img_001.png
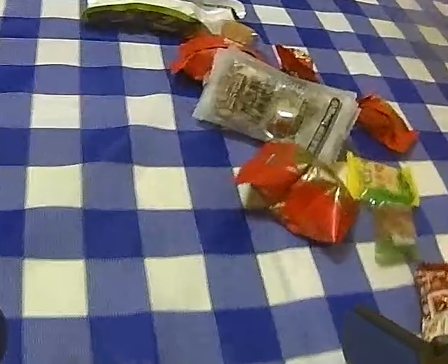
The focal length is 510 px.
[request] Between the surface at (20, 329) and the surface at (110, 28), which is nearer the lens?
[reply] Between the surface at (110, 28) and the surface at (20, 329), the lens is nearest to the surface at (20, 329).
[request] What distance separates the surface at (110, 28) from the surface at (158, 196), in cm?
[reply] The surface at (158, 196) lies at a distance from the surface at (110, 28) of about 14.8 centimetres.
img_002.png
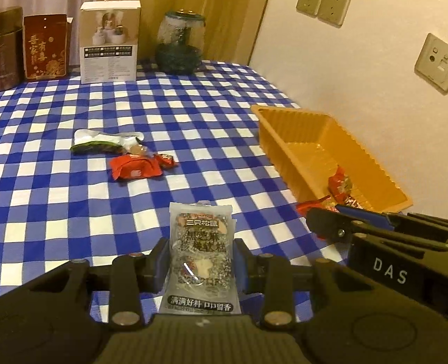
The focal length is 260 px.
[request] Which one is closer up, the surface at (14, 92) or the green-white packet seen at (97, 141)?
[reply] In the comparison between the surface at (14, 92) and the green-white packet seen at (97, 141), the closer to the camera is the green-white packet seen at (97, 141).
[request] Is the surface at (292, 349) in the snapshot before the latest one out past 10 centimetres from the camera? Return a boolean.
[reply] true
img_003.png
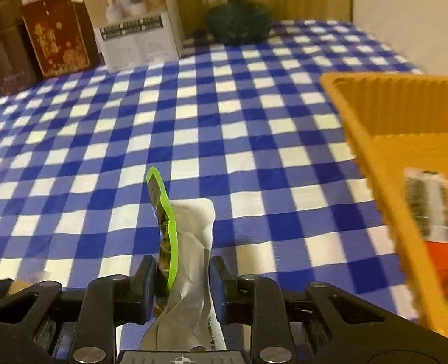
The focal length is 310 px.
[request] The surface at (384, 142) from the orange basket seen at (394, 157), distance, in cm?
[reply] The direct distance between the surface at (384, 142) and the orange basket seen at (394, 157) works out to 2.6 centimetres.
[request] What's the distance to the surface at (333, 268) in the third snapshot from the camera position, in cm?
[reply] The camera is separated from the surface at (333, 268) in the third snapshot by 21.7 centimetres.
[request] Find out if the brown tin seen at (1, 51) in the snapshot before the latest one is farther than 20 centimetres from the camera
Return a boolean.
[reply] true
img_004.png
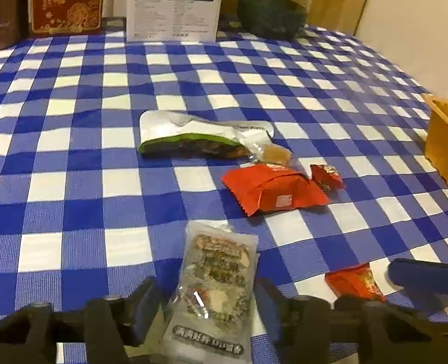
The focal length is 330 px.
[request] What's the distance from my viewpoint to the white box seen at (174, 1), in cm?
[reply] The distance between the lens and the white box seen at (174, 1) is 40.2 centimetres.
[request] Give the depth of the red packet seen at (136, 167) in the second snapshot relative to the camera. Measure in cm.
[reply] By my estimate, the red packet seen at (136, 167) in the second snapshot is 33.0 centimetres from the camera.
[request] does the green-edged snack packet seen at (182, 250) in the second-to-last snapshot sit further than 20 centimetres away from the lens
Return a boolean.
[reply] false
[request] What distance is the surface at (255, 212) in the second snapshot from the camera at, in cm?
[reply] The camera is separated from the surface at (255, 212) in the second snapshot by 34.8 centimetres.
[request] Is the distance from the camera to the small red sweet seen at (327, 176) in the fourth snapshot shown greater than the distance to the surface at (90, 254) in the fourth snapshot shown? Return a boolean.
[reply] true
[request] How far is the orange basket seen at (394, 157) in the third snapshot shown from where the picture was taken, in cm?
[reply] The orange basket seen at (394, 157) in the third snapshot shown lies at roughly 29.6 centimetres from the camera.
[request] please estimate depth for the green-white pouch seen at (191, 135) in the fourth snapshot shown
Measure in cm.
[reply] Measured from the camera, the green-white pouch seen at (191, 135) in the fourth snapshot shown is 24.8 centimetres away.
